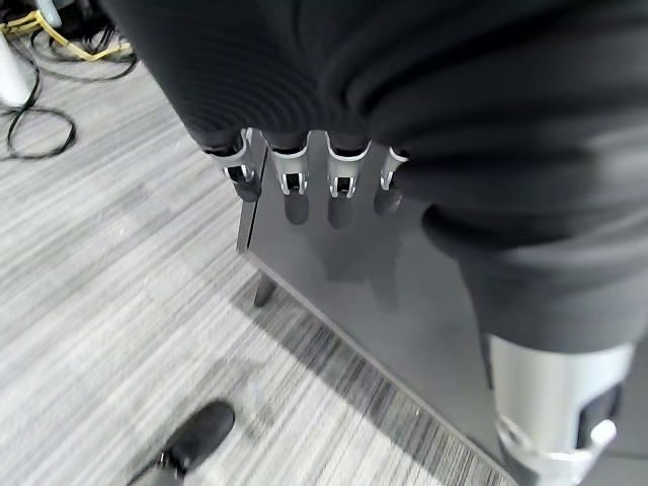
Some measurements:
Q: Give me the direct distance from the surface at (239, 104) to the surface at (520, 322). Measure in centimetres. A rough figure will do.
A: 8 centimetres.
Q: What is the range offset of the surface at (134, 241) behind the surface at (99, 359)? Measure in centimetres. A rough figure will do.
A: 9 centimetres.
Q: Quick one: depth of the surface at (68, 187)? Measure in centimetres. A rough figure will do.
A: 62 centimetres.
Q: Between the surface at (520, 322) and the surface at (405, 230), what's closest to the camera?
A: The surface at (520, 322).
